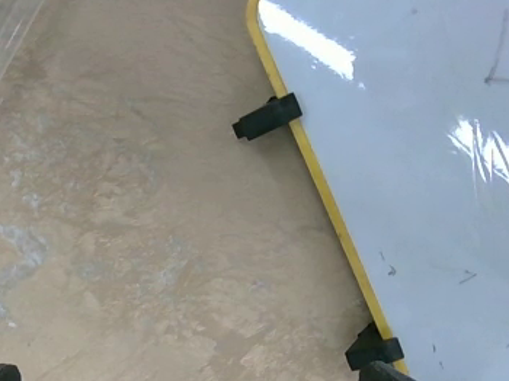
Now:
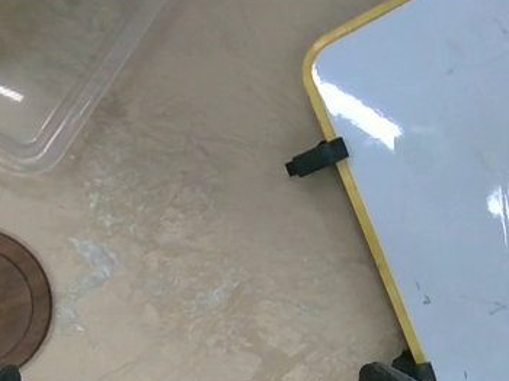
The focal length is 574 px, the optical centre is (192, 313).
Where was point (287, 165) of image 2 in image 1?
[234, 126]
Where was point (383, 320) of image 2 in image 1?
[346, 291]
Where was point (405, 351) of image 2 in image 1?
[369, 324]
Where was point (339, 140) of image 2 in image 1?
[291, 96]
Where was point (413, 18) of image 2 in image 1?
out of view
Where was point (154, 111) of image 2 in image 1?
[79, 69]
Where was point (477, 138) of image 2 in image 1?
[445, 90]
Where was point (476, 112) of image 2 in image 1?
[443, 59]
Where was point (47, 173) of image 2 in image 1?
out of view
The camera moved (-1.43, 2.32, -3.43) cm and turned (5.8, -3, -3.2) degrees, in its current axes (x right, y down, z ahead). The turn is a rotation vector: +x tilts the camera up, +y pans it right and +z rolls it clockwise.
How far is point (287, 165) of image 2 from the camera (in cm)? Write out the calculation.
In image 1: (234, 126)
Lens distortion: small
With the camera's turn undone = (234, 126) rotated by (-5.8, 3, 3.2) degrees = (271, 191)
Shift in y = 191 - 165 = 26 px
Pixels from centre = 191 - 313 = -122 px
Depth = (focal length * move down - pixels from centre * move ahead) / shift = (574 * 2.32 - (-122) * (-3.43)) / 26 = (1331.68 - 418.46) / 26 = 913.22 / 26 = 35.1 cm
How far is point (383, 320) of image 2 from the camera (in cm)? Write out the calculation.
In image 1: (346, 291)
Lens distortion: small
With the camera's turn undone = (346, 291) rotated by (-5.8, 3, 3.2) degrees = (378, 359)
Shift in y = 359 - 320 = 39 px
Pixels from centre = 359 - 313 = 46 px
Depth = (focal length * move down - pixels from centre * move ahead) / shift = (574 * 2.32 - 46 * (-3.43)) / 39 = (1331.68 - (-157.78)) / 39 = 1489.46 / 39 = 38.2 cm
